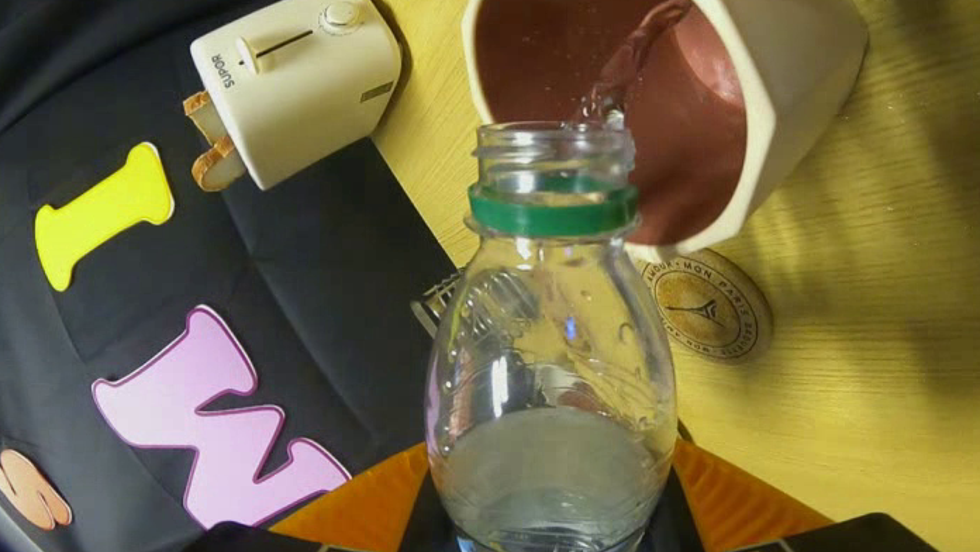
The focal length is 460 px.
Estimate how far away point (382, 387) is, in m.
0.573
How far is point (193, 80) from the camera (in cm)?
56.2
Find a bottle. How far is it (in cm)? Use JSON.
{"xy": [548, 376], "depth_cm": 8.7}
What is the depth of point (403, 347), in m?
0.596
